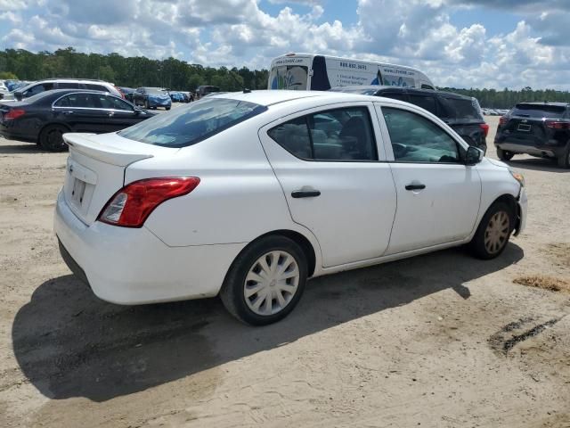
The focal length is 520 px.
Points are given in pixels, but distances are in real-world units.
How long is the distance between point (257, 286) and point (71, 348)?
1.31m

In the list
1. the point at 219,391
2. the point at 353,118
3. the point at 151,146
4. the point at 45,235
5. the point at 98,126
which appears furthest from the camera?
the point at 98,126

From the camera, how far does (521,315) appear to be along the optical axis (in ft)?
14.0

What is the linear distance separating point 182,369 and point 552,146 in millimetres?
13031

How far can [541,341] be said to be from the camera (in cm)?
385

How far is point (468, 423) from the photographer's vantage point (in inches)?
114

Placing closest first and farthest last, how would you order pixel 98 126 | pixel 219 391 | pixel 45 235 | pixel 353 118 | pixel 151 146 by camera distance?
pixel 219 391, pixel 151 146, pixel 353 118, pixel 45 235, pixel 98 126

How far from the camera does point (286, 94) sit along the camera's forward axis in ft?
14.2

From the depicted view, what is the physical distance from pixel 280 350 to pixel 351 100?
210cm

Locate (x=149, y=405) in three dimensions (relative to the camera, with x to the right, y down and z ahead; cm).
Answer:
(-76, 107, 291)

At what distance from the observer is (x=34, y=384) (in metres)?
3.06

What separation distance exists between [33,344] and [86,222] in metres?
0.92

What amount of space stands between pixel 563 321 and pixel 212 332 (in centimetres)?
281

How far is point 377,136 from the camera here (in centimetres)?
434

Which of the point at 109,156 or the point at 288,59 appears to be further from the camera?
the point at 288,59

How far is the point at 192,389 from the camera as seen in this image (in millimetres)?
3074

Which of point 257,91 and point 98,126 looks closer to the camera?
point 257,91

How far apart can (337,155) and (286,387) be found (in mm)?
1840

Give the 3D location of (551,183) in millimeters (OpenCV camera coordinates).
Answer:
(5862, -675, 11375)

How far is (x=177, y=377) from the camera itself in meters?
3.19

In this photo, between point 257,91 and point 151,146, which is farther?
point 257,91

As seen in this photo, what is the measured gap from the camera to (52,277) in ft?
15.1

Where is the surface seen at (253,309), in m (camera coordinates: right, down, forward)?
(-0.23, 0.69, 3.73)
